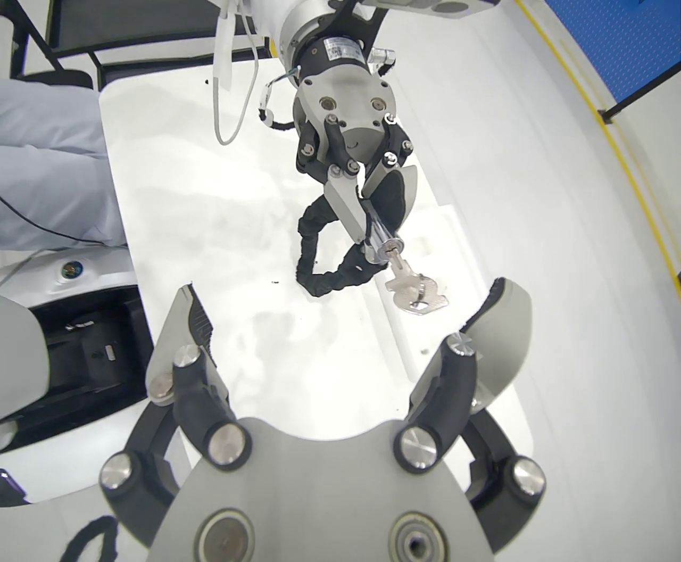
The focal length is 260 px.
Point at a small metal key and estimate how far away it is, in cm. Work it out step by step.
Location: (415, 291)
Endpoints: (395, 304), (420, 274)
Size in pixels = √((420 − 395)² + (304 − 274)²) = 39 px
Real size ≈ 2.2 cm
Depth = focal length × real size ÷ size in pixels = 260 × 2.2 ÷ 39 = 14.7 cm
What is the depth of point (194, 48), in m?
1.232
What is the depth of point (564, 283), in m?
1.416
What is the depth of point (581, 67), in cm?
218.1
